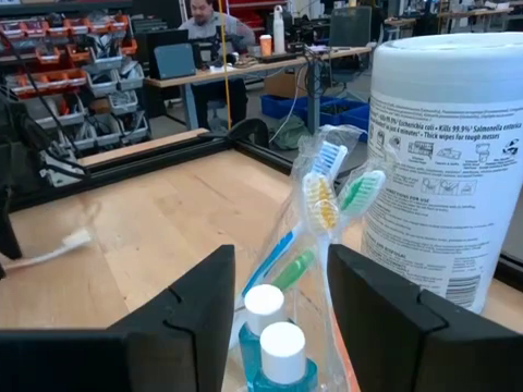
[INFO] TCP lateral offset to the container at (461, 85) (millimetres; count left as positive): -110
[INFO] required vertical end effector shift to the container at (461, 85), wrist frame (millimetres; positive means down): -46
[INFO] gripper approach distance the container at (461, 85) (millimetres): 112
